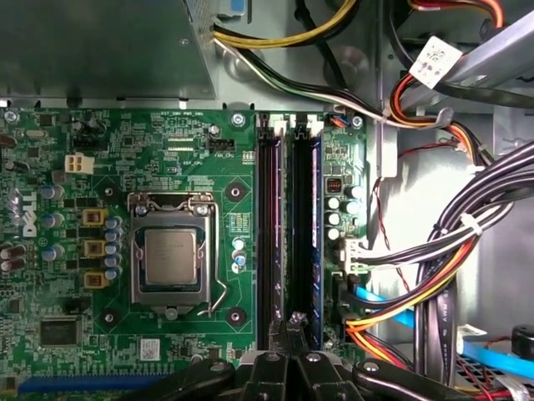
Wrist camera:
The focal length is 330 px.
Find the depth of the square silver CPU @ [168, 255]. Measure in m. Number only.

0.193

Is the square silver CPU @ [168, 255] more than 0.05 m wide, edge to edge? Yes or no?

No.

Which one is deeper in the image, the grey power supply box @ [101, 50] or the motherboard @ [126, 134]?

motherboard

